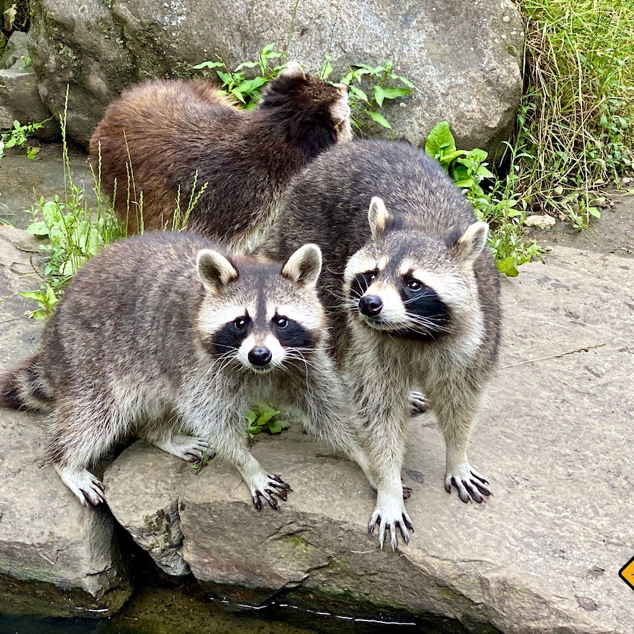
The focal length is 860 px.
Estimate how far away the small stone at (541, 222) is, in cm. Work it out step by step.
Edges: (523, 221), (555, 221)
Physical span ≈ 24.1 cm
Apparent span = 555 - 523 = 32 px
Depth = focal length × physical span / apparent span = 860 × 24.1 / 32 = 647.7 cm
